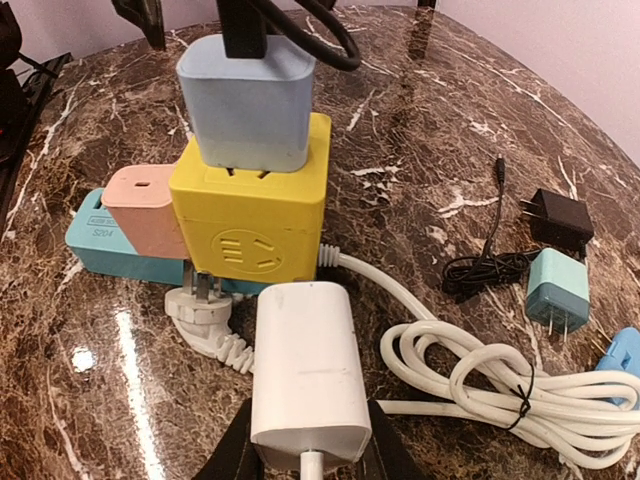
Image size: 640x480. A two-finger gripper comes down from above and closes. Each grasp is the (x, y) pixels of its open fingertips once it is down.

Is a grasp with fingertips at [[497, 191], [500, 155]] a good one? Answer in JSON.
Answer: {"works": false, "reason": "slips"}

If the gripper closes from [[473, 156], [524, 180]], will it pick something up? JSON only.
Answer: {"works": true}

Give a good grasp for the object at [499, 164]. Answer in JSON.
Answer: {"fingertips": [[486, 170], [512, 180]]}

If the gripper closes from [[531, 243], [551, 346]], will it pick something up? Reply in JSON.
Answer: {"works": true}

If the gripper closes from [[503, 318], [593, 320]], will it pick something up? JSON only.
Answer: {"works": true}

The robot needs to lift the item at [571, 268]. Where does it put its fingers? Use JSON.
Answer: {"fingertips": [[528, 330], [532, 242]]}

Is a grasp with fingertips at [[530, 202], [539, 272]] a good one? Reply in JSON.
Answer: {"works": false, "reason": "blocked"}

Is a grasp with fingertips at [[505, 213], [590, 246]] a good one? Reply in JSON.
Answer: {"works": true}

